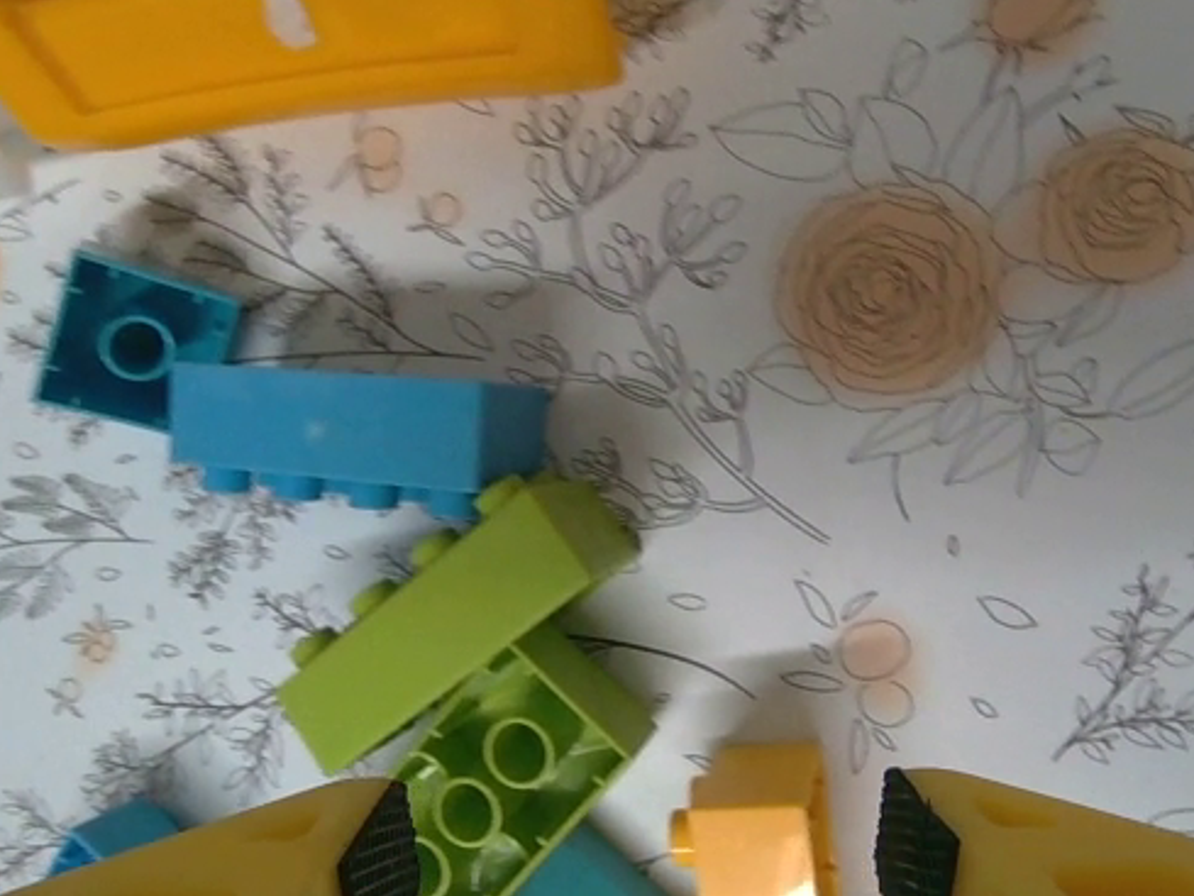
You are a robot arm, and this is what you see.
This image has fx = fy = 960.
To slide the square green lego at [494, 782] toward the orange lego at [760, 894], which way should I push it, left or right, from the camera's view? Right.
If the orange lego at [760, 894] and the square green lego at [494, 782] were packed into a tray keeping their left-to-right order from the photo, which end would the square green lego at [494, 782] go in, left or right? Left.
